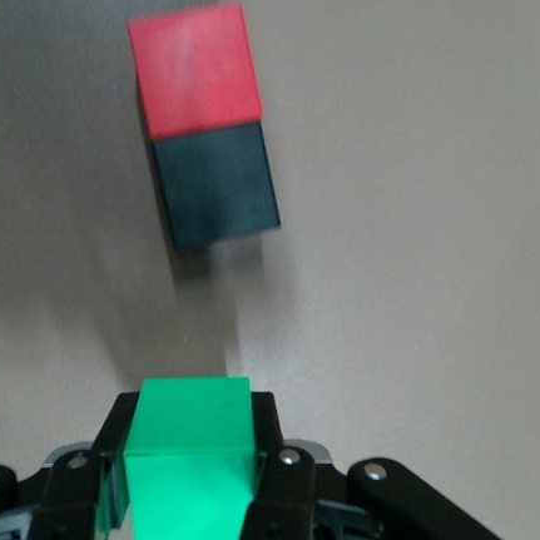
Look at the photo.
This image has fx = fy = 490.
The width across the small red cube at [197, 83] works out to 33 millimeters.
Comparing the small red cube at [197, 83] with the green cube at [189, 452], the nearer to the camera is the green cube.
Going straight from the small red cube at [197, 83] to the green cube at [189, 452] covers 100 millimeters.
